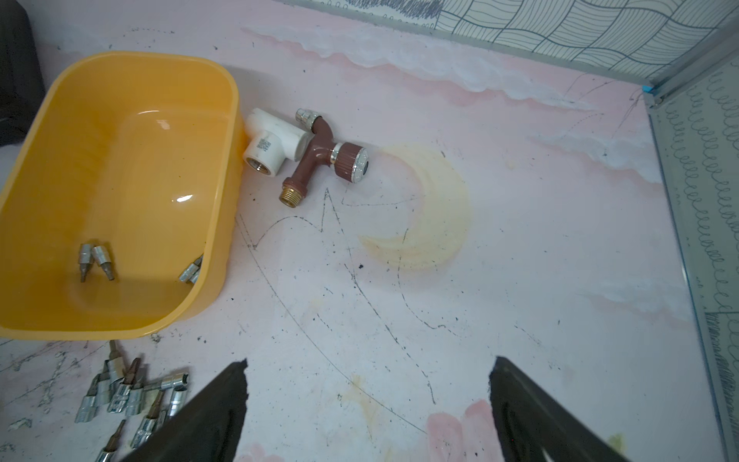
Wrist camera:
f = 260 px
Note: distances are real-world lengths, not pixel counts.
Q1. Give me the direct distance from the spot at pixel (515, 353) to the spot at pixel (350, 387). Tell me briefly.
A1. About 17.2 centimeters.

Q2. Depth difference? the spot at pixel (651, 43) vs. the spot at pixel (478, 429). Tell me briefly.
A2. 14.5 centimeters farther.

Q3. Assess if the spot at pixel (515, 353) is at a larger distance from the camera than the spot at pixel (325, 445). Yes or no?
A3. Yes.

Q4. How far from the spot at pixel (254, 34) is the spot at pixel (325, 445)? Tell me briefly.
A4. Somewhere around 46.5 centimeters.

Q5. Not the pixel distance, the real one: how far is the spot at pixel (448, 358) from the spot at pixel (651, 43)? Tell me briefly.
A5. They're about 53.2 centimeters apart.

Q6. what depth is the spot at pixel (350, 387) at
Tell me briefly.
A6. 24.5 centimeters from the camera.

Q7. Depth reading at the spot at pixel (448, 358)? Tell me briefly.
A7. Approximately 26.1 centimeters.

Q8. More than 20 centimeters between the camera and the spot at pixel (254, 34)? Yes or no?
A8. Yes.

